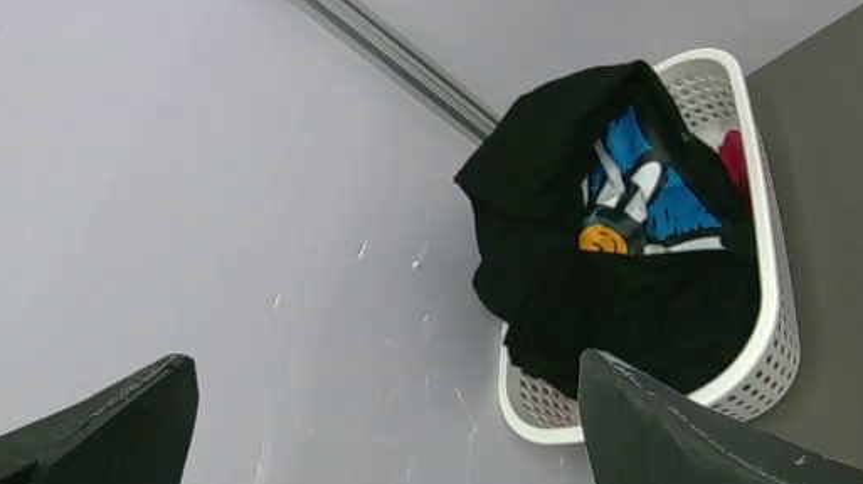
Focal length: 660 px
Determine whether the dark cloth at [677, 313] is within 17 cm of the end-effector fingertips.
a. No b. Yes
a. No
